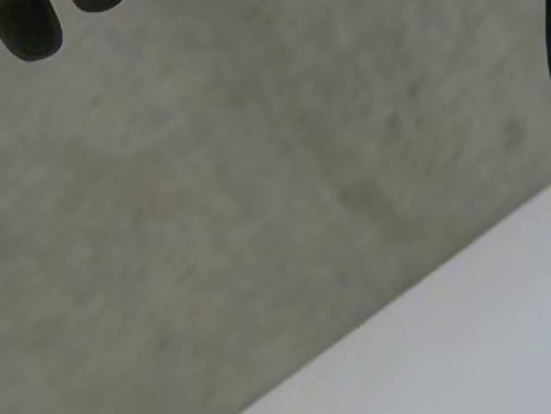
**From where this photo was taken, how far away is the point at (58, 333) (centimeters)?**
62.0 centimeters.

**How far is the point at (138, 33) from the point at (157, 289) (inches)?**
9.2 inches.

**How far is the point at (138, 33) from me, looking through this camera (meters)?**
0.629 meters.

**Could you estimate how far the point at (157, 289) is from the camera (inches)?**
25.1 inches.

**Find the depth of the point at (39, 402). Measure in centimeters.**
61.7 centimeters.

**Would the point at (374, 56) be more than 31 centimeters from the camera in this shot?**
Yes.

